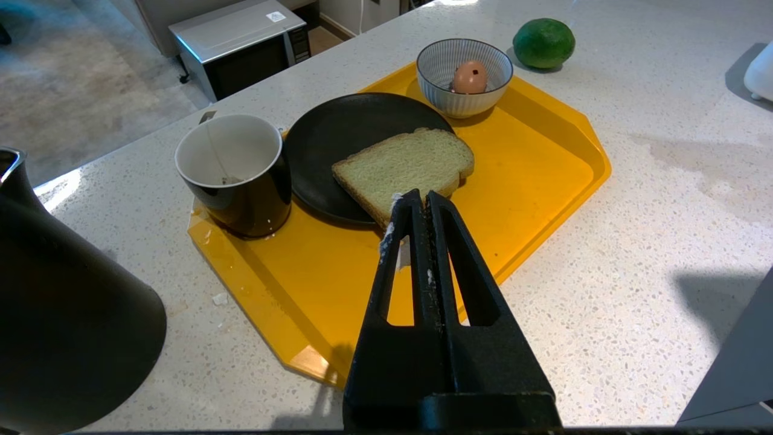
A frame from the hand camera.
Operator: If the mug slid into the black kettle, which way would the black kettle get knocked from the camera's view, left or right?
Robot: Left.
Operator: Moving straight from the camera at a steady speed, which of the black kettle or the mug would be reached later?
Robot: The mug.
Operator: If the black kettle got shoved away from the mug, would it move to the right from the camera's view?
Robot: No.
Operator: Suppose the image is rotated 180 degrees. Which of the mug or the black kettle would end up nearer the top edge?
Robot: The black kettle.
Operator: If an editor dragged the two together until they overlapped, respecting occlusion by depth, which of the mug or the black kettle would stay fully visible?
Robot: The black kettle.
